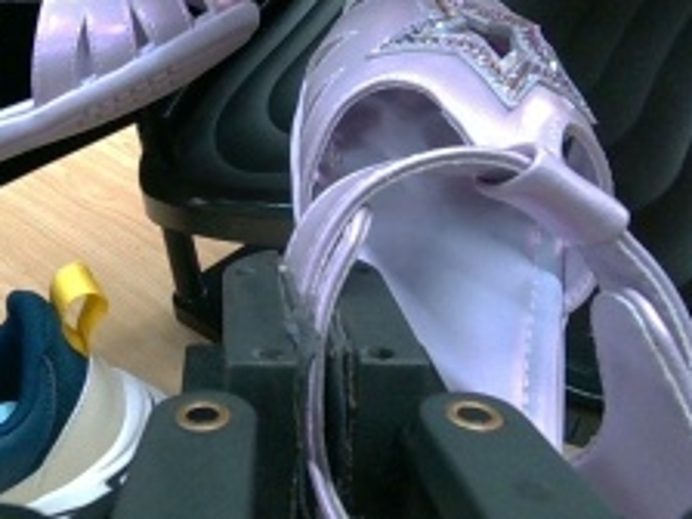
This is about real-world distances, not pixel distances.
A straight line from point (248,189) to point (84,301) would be 0.085 meters long.
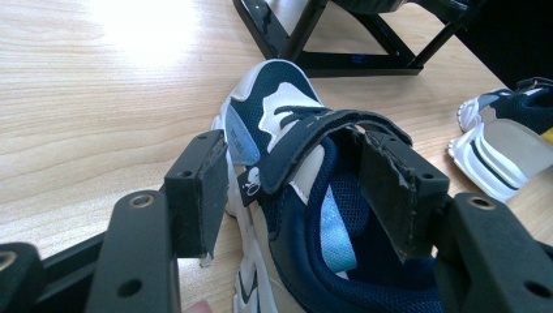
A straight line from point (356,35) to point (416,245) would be 0.401 meters long.
